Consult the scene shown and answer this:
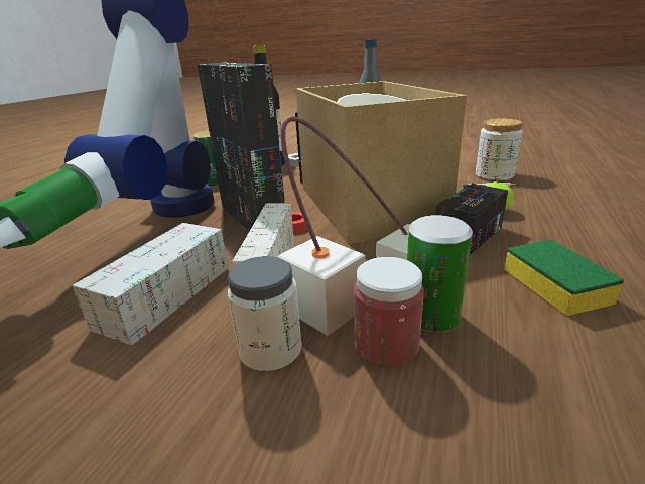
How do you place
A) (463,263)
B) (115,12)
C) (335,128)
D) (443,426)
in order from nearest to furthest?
1. (443,426)
2. (463,263)
3. (335,128)
4. (115,12)

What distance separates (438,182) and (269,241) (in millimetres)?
329

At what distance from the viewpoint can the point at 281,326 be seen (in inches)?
15.16

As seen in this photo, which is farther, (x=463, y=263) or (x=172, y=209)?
(x=172, y=209)

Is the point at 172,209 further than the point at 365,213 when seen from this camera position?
Yes

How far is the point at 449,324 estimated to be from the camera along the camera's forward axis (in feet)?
1.458

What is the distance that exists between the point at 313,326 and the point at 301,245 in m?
0.099

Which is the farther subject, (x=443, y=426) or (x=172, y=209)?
(x=172, y=209)

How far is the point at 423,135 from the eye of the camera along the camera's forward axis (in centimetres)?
61.4

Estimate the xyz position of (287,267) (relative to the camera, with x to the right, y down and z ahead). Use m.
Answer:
(-0.035, 0.026, 0.392)

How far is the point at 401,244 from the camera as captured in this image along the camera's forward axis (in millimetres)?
583

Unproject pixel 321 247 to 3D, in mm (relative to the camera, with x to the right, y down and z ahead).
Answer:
(-1, 7, 469)

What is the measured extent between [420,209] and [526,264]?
0.667 ft

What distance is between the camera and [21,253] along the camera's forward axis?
0.685 m

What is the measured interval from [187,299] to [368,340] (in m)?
0.266

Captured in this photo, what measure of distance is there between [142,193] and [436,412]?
501mm

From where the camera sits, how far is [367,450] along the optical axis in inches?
12.88

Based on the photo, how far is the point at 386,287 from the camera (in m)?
0.367

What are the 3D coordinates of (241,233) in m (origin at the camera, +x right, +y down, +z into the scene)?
(-0.148, -0.016, 0.715)

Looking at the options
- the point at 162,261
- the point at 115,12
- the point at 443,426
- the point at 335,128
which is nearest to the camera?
the point at 443,426

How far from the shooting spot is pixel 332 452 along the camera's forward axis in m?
0.327

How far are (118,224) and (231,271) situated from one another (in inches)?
19.90

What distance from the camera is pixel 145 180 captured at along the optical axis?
59.8cm
